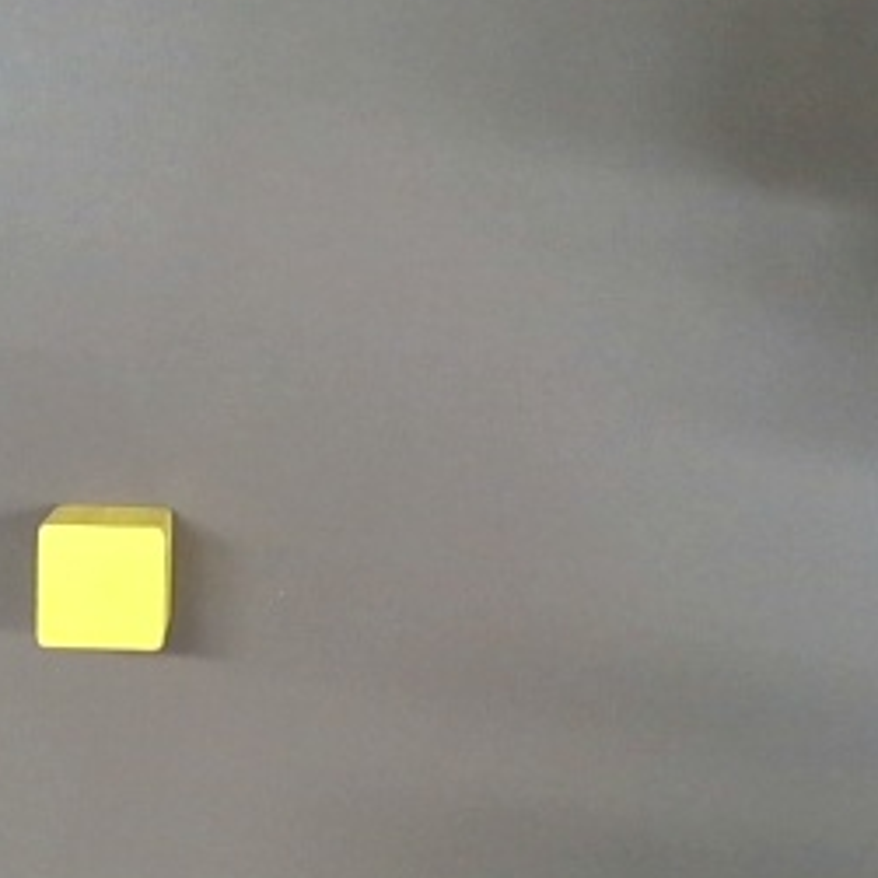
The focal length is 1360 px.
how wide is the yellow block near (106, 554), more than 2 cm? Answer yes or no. Yes.
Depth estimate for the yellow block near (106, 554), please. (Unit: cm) 52.6
